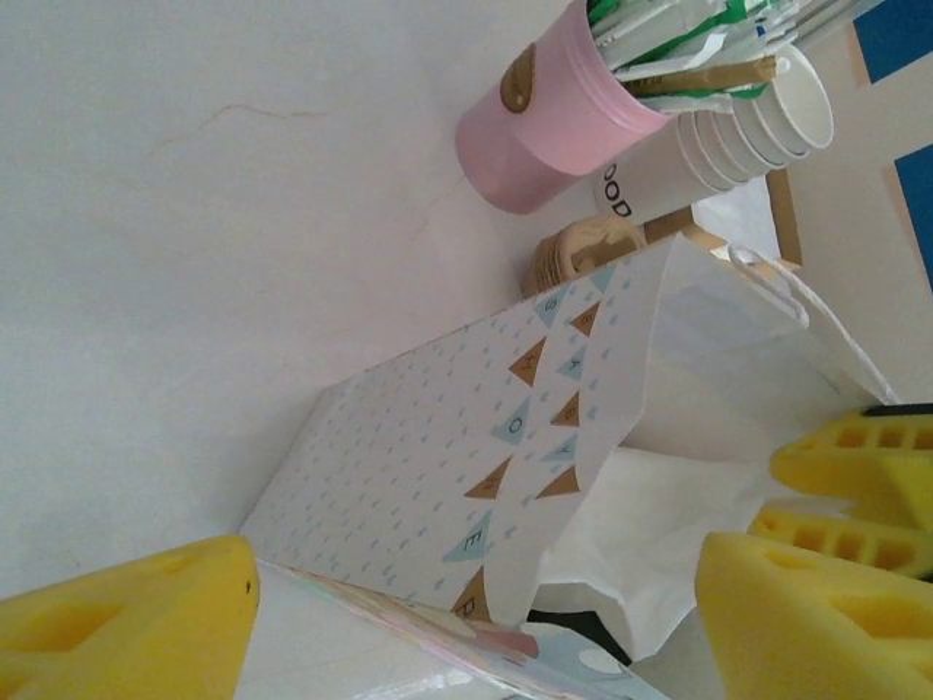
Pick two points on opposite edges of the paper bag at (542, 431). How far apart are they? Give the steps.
Physical size ≈ 16.0 cm
Edge pixels: (318, 574), (761, 293)
Size in the image = √((761 − 318)² + (574 − 293)²) = 525 px
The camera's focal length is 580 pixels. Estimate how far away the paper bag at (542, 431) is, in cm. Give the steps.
Distance from the camera = focal length × physical size ÷ size in the image = 580 × 16.0 ÷ 525 = 17.7 cm
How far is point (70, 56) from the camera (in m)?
0.33
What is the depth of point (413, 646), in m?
0.36
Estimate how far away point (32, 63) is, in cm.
32.1
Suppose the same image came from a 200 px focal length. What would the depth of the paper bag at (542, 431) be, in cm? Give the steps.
Distance from the camera = focal length × physical size ÷ size in the image = 200 × 16.0 ÷ 525 = 6.1 cm
